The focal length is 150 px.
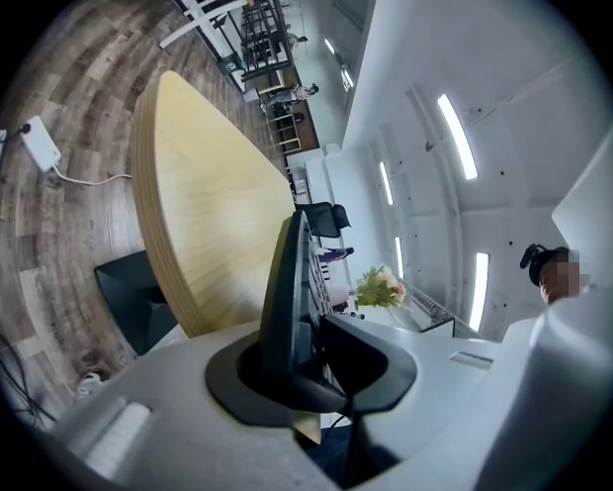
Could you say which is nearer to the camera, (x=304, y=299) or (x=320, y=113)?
(x=304, y=299)

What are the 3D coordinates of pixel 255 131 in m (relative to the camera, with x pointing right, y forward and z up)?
(-1.137, 2.732, 2.514)

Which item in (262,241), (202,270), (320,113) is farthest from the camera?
(320,113)

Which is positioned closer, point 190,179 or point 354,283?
point 190,179

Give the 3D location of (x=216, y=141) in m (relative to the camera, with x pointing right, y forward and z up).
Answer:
(-0.121, 0.157, 0.138)

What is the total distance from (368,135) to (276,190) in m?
5.808

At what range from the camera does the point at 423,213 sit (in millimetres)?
3290

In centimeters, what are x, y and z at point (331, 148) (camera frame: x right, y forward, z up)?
(95.4, 511.8, 372.5)

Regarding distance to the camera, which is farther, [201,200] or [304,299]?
[201,200]

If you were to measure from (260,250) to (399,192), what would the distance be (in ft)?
16.820

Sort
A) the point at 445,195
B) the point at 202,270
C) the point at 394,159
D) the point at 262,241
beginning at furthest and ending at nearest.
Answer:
1. the point at 394,159
2. the point at 445,195
3. the point at 262,241
4. the point at 202,270

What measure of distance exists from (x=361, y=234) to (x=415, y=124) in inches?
147.31

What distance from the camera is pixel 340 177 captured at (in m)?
5.182

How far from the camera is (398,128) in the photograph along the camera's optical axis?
122.83 inches

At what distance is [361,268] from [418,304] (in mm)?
2326

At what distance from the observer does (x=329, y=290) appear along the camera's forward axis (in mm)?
432

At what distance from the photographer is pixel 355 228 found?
520.4 centimetres

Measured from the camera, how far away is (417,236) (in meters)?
3.715

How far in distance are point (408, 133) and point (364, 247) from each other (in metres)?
3.857

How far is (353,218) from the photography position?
17.052 ft

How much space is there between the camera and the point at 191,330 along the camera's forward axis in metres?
0.101

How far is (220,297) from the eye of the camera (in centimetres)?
12.3

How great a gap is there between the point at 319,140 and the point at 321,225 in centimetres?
509.1
